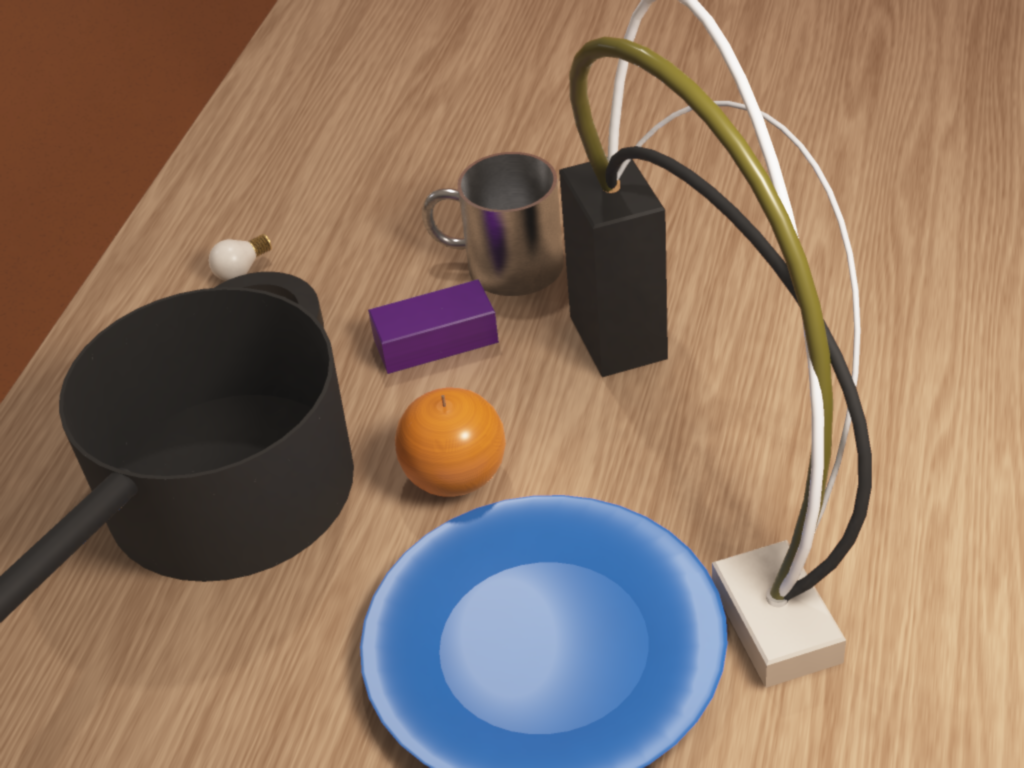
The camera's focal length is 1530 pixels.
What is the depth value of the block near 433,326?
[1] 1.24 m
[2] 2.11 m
1

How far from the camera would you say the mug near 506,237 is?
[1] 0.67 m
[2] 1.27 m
2

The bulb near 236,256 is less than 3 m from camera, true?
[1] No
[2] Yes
2

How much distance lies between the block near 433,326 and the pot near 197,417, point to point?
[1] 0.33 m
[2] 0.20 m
2

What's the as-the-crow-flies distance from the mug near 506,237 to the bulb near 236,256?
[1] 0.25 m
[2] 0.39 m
1

